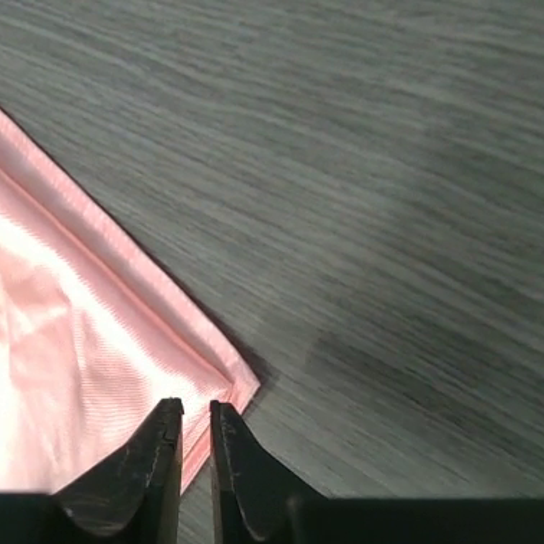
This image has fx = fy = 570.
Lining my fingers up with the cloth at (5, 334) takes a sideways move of 9 cm left.
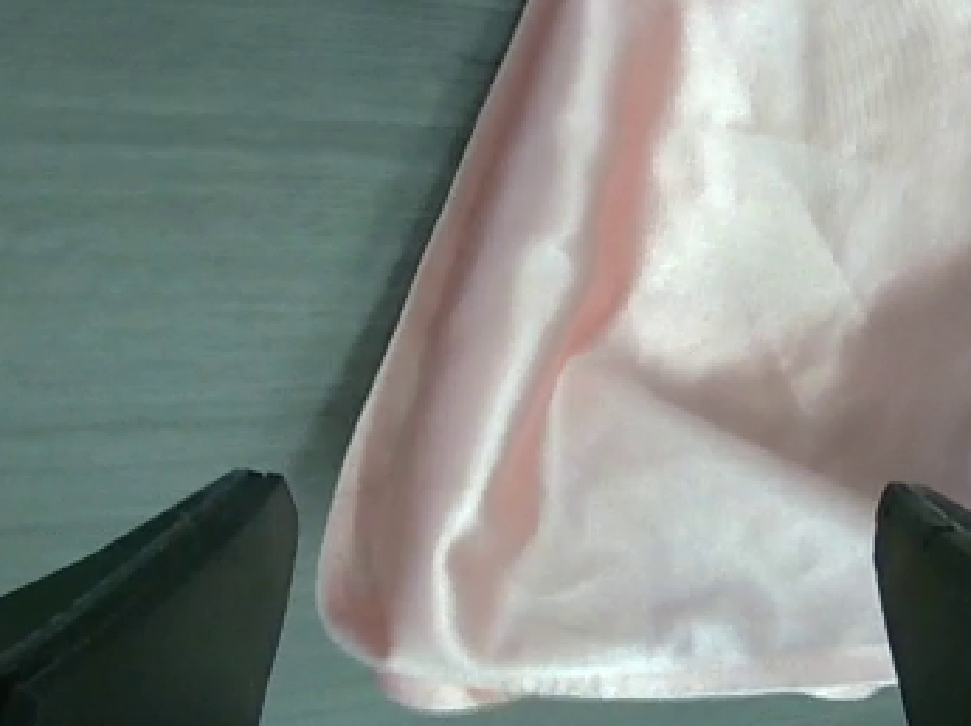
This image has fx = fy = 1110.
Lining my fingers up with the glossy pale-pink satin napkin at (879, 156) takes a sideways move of 7 cm right.
